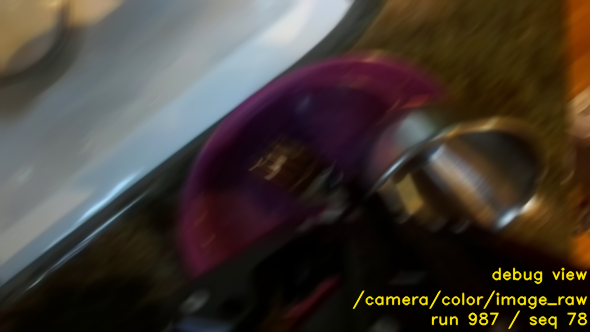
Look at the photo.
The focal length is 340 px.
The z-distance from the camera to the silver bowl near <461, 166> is nineteen centimetres.
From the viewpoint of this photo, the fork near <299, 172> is nineteen centimetres away.
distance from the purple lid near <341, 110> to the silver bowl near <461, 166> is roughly seven centimetres
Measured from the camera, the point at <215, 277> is nine centimetres away.
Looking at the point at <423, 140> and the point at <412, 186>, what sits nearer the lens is the point at <423, 140>.
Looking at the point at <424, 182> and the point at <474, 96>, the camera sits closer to the point at <424, 182>.
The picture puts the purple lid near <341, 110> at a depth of twenty centimetres.
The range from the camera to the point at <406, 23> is twenty centimetres.
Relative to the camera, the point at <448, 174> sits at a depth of nineteen centimetres.
